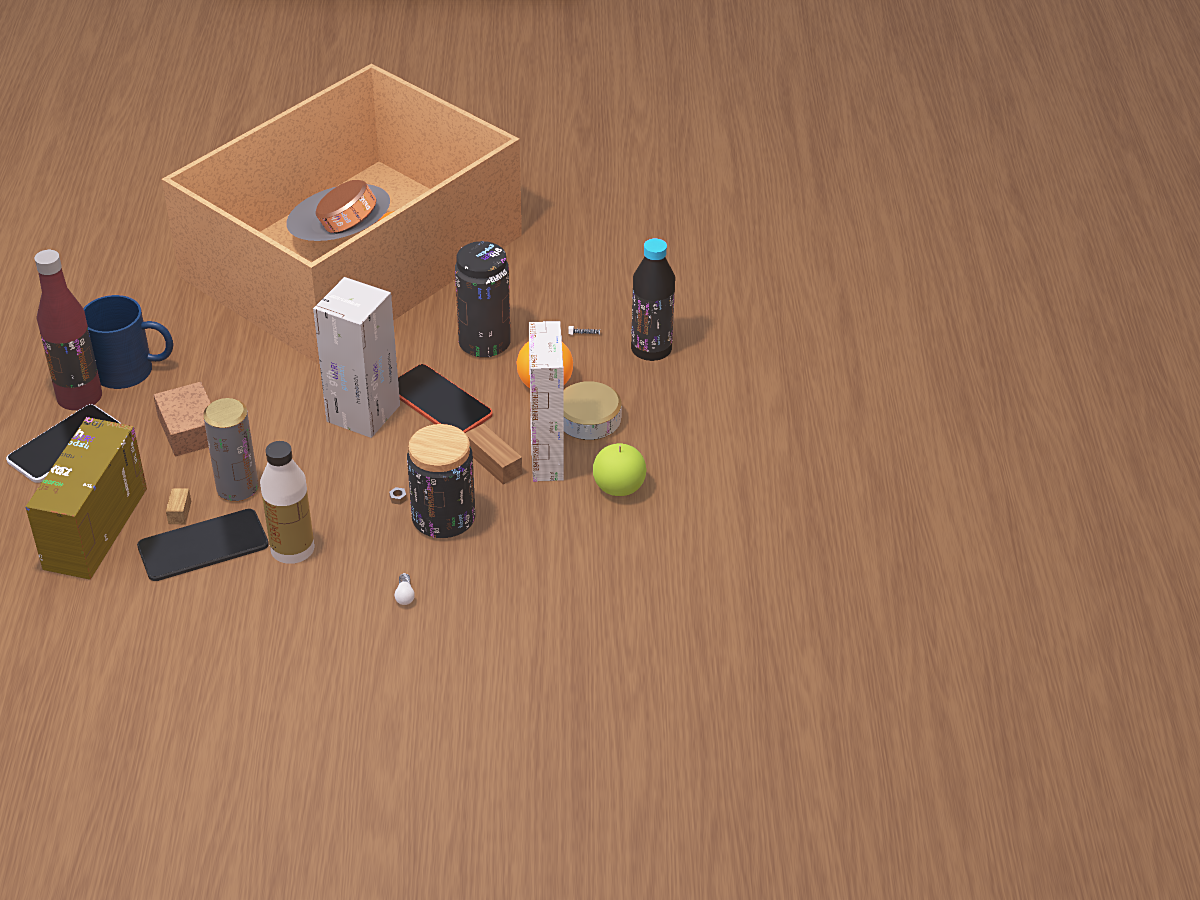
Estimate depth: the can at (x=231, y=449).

7.6 feet.

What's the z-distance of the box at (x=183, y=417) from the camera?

8.0 feet.

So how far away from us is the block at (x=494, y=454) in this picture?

7.9 feet.

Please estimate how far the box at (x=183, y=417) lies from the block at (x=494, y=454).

1.3 feet.

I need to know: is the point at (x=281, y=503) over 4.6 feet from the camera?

Yes.

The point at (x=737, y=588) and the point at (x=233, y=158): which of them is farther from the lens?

The point at (x=233, y=158).

